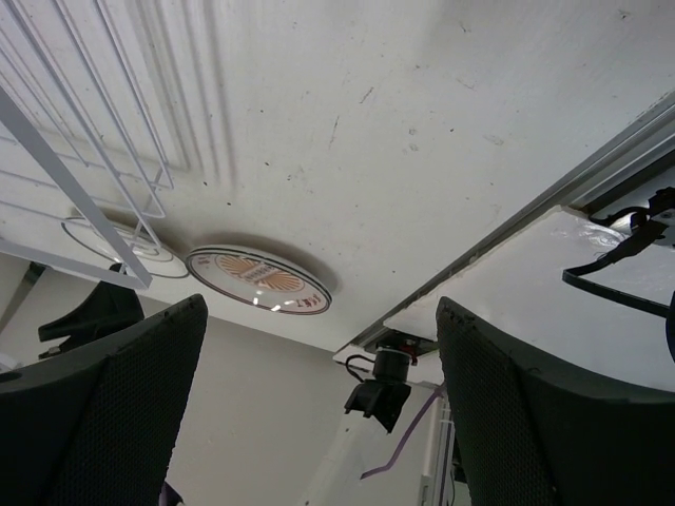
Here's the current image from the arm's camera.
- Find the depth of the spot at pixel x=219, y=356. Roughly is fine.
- About 100 centimeters.
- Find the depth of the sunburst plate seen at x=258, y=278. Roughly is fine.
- About 59 centimeters.
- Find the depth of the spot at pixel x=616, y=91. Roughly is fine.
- About 21 centimeters.
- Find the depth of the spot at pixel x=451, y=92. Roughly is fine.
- About 24 centimeters.
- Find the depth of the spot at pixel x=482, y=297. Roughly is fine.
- About 47 centimeters.
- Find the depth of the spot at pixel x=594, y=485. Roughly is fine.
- About 6 centimeters.
